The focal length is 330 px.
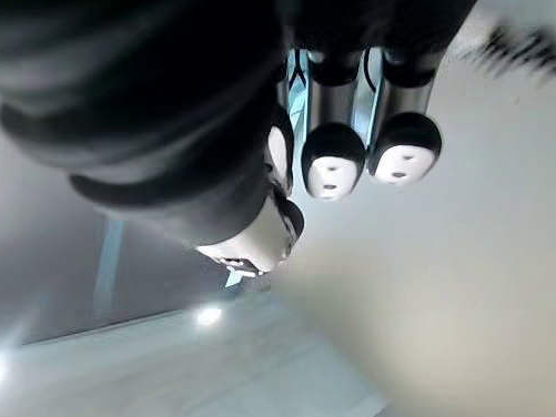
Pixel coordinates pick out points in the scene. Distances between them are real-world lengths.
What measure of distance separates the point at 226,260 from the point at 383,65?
3.01 inches

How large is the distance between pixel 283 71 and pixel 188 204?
37mm

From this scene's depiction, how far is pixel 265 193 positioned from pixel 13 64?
2.13 inches

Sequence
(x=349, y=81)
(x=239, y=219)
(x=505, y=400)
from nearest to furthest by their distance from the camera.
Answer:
(x=239, y=219), (x=349, y=81), (x=505, y=400)

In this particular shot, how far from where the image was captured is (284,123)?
0.370 ft

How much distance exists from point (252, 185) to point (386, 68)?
58 mm

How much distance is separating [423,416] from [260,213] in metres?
2.26

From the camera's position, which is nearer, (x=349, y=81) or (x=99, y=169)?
(x=99, y=169)

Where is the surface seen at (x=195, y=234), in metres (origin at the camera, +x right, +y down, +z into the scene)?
(-0.020, 0.006, 0.083)

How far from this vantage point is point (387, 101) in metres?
0.11

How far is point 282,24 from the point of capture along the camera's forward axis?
6.9cm

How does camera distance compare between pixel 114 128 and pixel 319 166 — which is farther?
pixel 319 166

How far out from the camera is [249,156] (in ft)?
0.23

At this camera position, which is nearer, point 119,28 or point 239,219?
point 119,28

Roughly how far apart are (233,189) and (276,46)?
29 millimetres

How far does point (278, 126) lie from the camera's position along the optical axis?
10.8 cm

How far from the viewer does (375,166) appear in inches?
4.60

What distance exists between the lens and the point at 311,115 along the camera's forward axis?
12.6cm

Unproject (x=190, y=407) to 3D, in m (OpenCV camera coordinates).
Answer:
(-0.541, 1.232, 2.019)

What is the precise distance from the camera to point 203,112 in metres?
0.06

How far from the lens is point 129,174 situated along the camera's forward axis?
2.45 inches

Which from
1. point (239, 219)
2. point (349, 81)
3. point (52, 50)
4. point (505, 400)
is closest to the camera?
point (52, 50)

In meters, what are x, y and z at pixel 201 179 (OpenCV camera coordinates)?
(-0.015, -0.006, 0.066)
